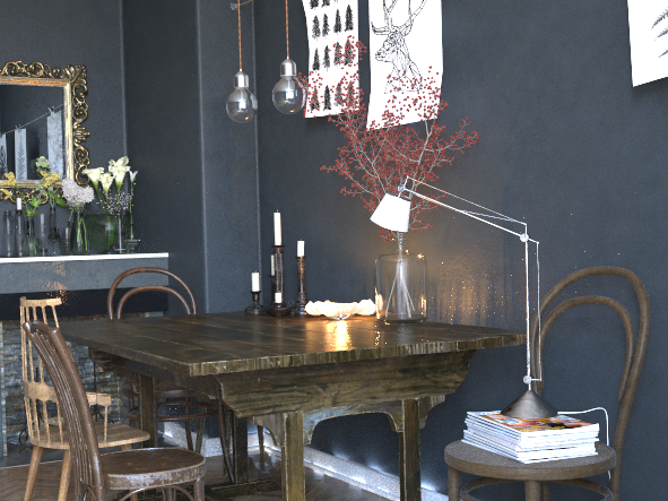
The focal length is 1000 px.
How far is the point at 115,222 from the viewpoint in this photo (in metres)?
5.26

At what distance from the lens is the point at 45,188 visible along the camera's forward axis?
5.37 metres

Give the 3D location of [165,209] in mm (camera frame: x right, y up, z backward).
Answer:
(-879, 212, -5203)

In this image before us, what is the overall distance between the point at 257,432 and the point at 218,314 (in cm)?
108

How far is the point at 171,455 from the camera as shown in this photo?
291cm

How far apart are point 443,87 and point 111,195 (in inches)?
105

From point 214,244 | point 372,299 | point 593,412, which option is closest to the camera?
point 593,412

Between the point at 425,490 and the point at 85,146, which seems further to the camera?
the point at 85,146

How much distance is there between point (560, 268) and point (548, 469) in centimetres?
84

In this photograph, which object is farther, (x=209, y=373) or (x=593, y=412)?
(x=593, y=412)

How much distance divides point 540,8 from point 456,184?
0.69 m

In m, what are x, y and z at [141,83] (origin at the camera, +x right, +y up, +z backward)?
(-1.05, 0.91, -5.46)

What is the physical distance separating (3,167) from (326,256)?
2.06 metres

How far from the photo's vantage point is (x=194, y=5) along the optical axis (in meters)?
4.77

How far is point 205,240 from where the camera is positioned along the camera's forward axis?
15.6 ft

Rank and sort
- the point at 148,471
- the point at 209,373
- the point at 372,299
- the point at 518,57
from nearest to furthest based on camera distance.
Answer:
the point at 209,373
the point at 148,471
the point at 518,57
the point at 372,299

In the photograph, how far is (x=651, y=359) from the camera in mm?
2792

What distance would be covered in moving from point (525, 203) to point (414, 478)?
3.10 ft

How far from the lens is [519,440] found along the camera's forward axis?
2491 mm

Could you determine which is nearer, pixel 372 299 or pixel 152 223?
pixel 372 299

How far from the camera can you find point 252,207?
16.1ft

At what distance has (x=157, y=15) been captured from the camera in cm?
521

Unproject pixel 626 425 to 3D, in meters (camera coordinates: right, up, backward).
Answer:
(0.76, -0.46, -2.62)
